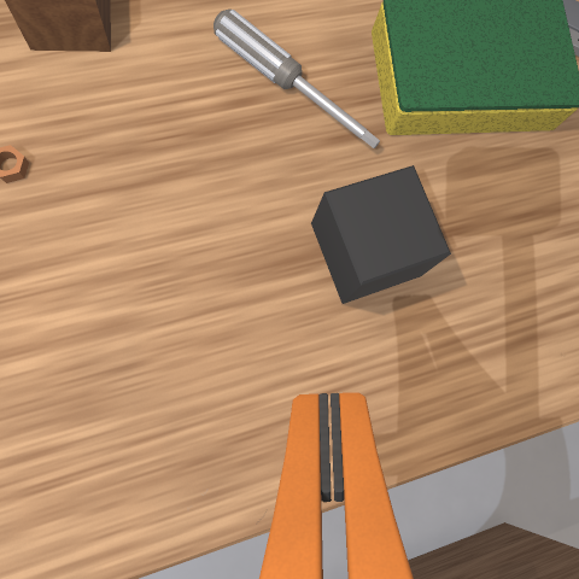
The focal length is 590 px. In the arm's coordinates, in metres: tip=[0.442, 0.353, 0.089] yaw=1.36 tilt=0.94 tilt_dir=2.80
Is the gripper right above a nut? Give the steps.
Nut: pixel (3, 156)
Spot straight below the gripper: (276, 410)
Gap right in the picture: about -0.142 m
Gap up in the picture: about 0.137 m
Picture right, in the arm's axes = (cos(yaw), sin(yaw)) = (cos(1.36), sin(1.36)) = (0.209, 0.978)
Picture up, in the arm's axes = (-sin(yaw), cos(yaw)) = (-0.978, 0.209)
Move = gap right * picture right + gap up * picture up = -0.142 * (0.209, 0.978) + 0.137 * (-0.978, 0.209) = (-0.164, -0.110) m
Goal = tip + move = (0.442, 0.353) + (-0.164, -0.110) = (0.278, 0.243) m
Distance to move = sqrt((-0.164)^2 + (-0.110)^2) = 0.197 m
Lined up (within 0.02 m)? 0.197 >= 0.02, so no
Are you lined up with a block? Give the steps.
Block: pixel (378, 233)
Spot straight below the gripper: (276, 410)
Gap right in the picture: about 0.048 m
Gap up in the picture: about 0.083 m
Picture right, in the arm's axes = (cos(yaw), sin(yaw)) = (cos(1.36), sin(1.36)) = (0.209, 0.978)
Picture up, in the arm's axes = (-sin(yaw), cos(yaw)) = (-0.978, 0.209)
Move = gap right * picture right + gap up * picture up = 0.048 * (0.209, 0.978) + 0.083 * (-0.978, 0.209) = (-0.071, 0.064) m
Goal = tip + move = (0.442, 0.353) + (-0.071, 0.064) = (0.371, 0.417) m
Distance to move = sqrt((-0.071)^2 + 0.064^2) = 0.096 m
Lined up (within 0.02 m)? 0.096 >= 0.02, so no
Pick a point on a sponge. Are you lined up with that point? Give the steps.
Sponge: pixel (475, 65)
Spot straight below the gripper: (276, 410)
Gap right in the picture: about 0.115 m
Gap up in the picture: about 0.190 m
Picture right, in the arm's axes = (cos(yaw), sin(yaw)) = (cos(1.36), sin(1.36)) = (0.209, 0.978)
Picture up, in the arm's axes = (-sin(yaw), cos(yaw)) = (-0.978, 0.209)
Move = gap right * picture right + gap up * picture up = 0.115 * (0.209, 0.978) + 0.190 * (-0.978, 0.209) = (-0.162, 0.152) m
Goal = tip + move = (0.442, 0.353) + (-0.162, 0.152) = (0.280, 0.505) m
Distance to move = sqrt((-0.162)^2 + 0.152^2) = 0.222 m
Lined up (within 0.02 m)? 0.222 >= 0.02, so no
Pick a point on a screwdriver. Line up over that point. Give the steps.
Screwdriver: pixel (279, 65)
Spot straight below the gripper: (276, 410)
Gap right in the picture: about 0.004 m
Gap up in the picture: about 0.193 m
Picture right, in the arm's axes = (cos(yaw), sin(yaw)) = (cos(1.36), sin(1.36)) = (0.209, 0.978)
Picture up, in the arm's axes = (-sin(yaw), cos(yaw)) = (-0.978, 0.209)
Move = gap right * picture right + gap up * picture up = 0.004 * (0.209, 0.978) + 0.193 * (-0.978, 0.209) = (-0.188, 0.044) m
Goal = tip + move = (0.442, 0.353) + (-0.188, 0.044) = (0.254, 0.397) m
Distance to move = sqrt((-0.188)^2 + 0.044^2) = 0.193 m
Lined up before the move (within 0.02 m)? 0.193 >= 0.02, so no
